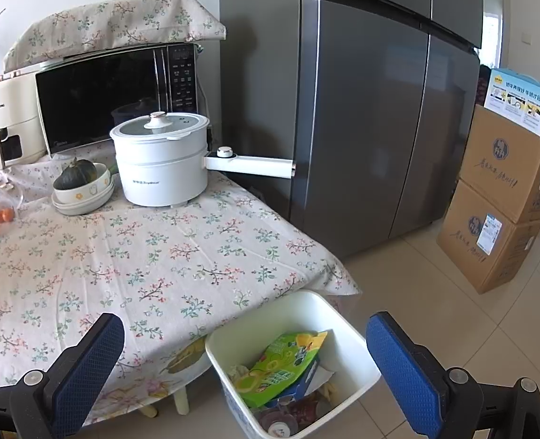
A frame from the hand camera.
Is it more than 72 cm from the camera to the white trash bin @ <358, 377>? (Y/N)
N
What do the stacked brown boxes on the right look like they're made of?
They look like they're made of cardboard.
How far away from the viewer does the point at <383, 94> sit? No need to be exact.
67 cm
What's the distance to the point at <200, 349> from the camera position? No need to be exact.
42 cm
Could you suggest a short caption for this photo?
A robot gripper reaches toward an open bin in a home kitchen.
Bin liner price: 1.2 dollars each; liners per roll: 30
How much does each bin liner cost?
Each bin liner costs 1.2 dollars.
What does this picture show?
It shows a kitchen seen from a gripper's camera, with a flowery covered table holding a white pot, a dark grey fridge, stacked boxes and a bin with rubbish in it.
